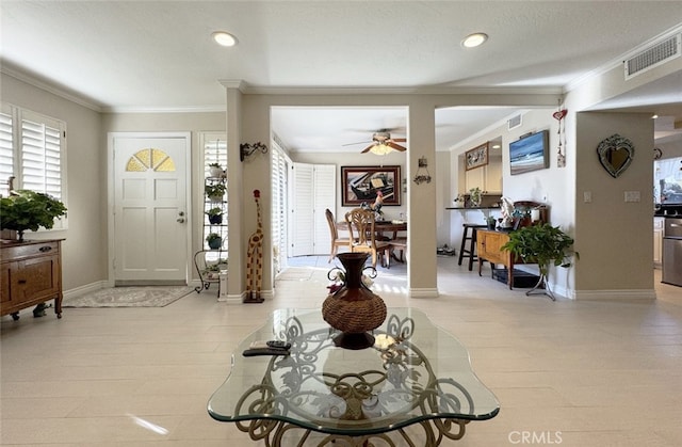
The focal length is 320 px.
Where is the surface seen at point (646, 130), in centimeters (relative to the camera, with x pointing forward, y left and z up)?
(340, -326, 99)

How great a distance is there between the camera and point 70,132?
12.0ft

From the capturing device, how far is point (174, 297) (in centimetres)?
366

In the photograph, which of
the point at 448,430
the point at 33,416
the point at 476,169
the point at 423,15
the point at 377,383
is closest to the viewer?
the point at 448,430

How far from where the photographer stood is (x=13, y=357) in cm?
214

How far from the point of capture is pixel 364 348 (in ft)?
4.86

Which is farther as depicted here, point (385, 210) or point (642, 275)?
point (385, 210)

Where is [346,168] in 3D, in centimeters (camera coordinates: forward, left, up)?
(685, -13, 119)

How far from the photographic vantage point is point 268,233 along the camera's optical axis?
3576mm

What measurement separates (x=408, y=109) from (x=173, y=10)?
236 cm

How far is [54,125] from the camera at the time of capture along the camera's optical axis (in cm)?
344

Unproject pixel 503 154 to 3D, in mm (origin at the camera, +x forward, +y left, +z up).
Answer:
(4914, -2504, 1067)

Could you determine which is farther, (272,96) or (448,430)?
(272,96)

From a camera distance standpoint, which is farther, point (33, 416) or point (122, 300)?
point (122, 300)

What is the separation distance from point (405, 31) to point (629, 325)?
2980mm

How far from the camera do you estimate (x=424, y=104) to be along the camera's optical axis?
3535 mm

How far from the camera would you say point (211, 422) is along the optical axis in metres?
1.47

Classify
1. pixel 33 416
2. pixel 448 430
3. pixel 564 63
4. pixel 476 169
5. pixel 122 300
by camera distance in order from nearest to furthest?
pixel 448 430 < pixel 33 416 < pixel 564 63 < pixel 122 300 < pixel 476 169

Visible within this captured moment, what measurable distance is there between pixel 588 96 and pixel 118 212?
18.3 ft

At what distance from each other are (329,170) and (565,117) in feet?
14.0

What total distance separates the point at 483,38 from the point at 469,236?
428cm

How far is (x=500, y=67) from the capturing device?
2.99 m

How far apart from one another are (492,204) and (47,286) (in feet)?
20.6
